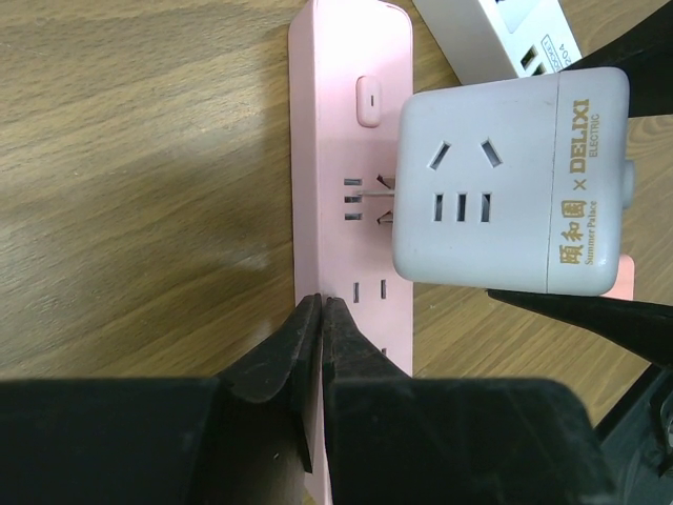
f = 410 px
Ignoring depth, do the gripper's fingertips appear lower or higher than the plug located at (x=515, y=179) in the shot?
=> Lower
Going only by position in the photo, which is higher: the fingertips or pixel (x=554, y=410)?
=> The fingertips
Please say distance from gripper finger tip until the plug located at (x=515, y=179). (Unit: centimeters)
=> Approx. 7.7 cm
